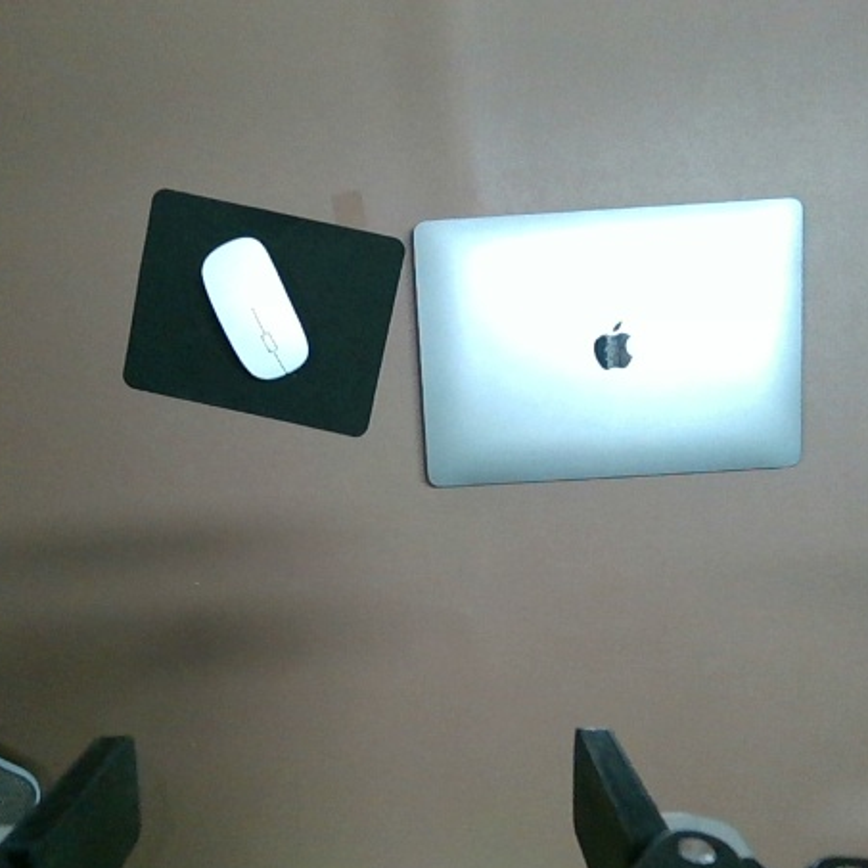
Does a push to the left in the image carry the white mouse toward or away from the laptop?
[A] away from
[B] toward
A

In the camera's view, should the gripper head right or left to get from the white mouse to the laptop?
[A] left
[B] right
B

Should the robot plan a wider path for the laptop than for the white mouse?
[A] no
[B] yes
B

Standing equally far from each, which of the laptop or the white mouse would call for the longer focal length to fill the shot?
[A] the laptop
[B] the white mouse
B

